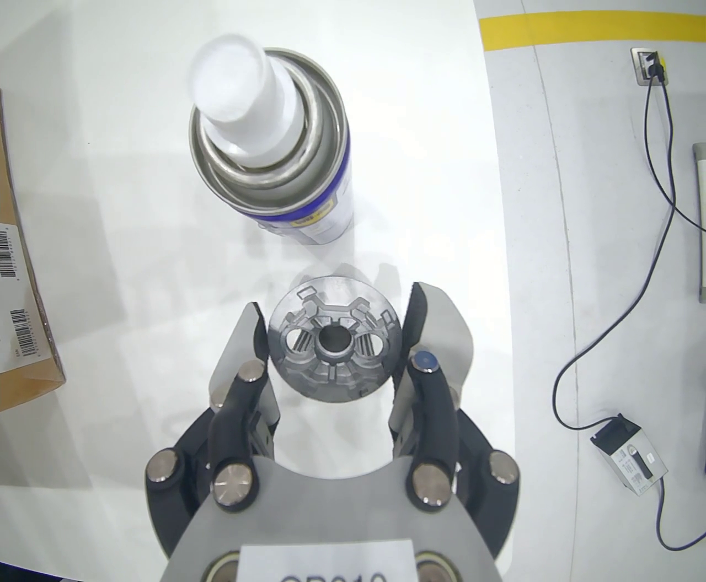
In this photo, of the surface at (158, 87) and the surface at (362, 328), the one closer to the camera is the surface at (362, 328).
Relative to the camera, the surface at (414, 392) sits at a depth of 74 millimeters.
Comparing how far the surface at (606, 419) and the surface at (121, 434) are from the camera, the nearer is the surface at (121, 434).
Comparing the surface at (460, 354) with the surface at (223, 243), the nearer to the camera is the surface at (460, 354).
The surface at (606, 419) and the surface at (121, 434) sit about 1205 millimeters from each other.
